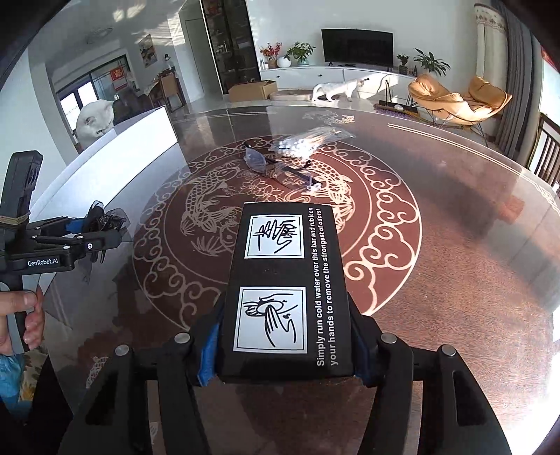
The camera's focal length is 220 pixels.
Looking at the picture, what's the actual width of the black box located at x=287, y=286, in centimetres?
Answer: Width-wise, the black box located at x=287, y=286 comes in at 5.7 cm.
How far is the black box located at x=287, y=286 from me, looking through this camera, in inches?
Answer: The black box located at x=287, y=286 lies at roughly 3.9 in from the camera.
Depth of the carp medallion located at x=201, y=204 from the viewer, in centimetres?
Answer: The carp medallion located at x=201, y=204 appears at a camera distance of 25.4 cm.
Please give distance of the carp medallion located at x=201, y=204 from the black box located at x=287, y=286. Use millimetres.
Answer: Between the carp medallion located at x=201, y=204 and the black box located at x=287, y=286, the distance is 198 mm.
